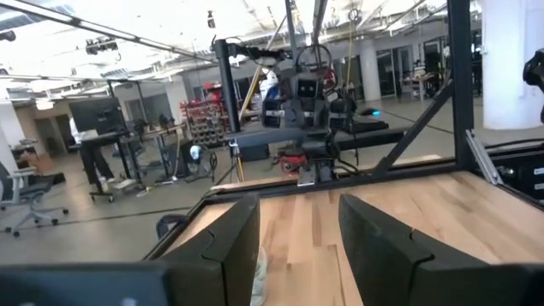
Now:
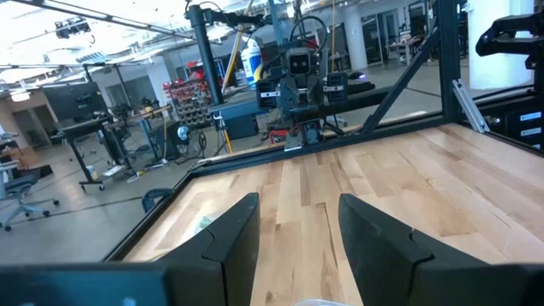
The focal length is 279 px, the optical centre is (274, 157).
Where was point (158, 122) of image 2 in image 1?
[171, 139]
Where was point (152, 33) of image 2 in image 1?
[175, 55]
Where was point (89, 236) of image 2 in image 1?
[94, 248]
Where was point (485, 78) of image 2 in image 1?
[499, 119]
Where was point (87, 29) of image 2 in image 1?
[115, 47]
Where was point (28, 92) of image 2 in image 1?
[53, 101]
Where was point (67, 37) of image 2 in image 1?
[95, 53]
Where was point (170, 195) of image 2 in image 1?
[183, 222]
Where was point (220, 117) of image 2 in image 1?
[235, 144]
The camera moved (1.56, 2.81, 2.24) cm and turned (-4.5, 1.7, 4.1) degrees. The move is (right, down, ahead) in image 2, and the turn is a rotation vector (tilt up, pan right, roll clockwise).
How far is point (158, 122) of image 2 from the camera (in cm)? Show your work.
Same point in image 1: (171, 139)
Lens distortion: small
Without the rotation = (171, 139) rotated by (4.5, -1.7, -4.1) degrees = (159, 124)
Disparity in y = 124 − 122 = 2 px, too small to triangulate
Depth ≈ 346.6 cm
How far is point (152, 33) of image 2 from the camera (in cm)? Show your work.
Same point in image 1: (175, 55)
Lens distortion: small
Without the rotation = (175, 55) rotated by (4.5, -1.7, -4.1) degrees = (154, 36)
Disparity in y = 36 − 33 = 3 px, too small to triangulate
Depth ≈ 396.3 cm
